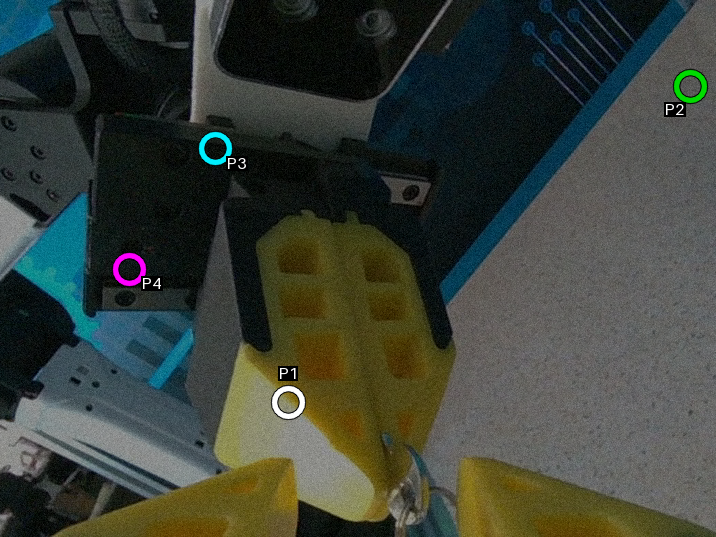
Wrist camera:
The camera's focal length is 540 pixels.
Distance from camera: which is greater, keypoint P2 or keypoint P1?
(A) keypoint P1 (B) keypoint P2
B
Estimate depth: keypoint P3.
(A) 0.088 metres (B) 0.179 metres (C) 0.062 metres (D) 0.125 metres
D
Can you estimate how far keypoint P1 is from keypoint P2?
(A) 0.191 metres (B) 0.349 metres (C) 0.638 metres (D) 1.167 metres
C
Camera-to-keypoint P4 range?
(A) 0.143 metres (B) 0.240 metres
A
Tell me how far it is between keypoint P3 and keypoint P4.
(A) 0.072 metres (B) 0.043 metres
B
